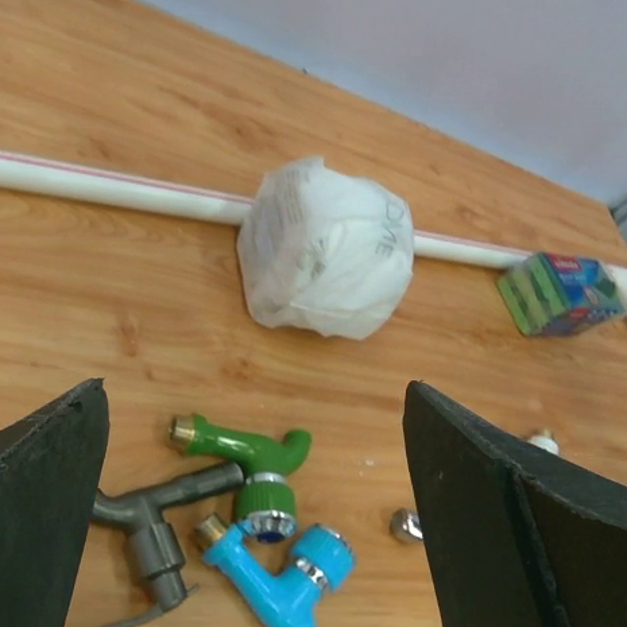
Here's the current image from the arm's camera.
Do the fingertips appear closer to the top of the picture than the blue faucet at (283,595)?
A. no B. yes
B.
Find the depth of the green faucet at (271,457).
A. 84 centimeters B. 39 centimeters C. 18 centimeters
B.
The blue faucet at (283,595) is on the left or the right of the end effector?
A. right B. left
A.
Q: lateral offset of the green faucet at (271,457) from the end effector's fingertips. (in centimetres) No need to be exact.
right 1 centimeter
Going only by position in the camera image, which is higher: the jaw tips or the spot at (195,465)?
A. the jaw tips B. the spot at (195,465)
A.
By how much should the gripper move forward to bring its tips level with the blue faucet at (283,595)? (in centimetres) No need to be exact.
1 centimeter
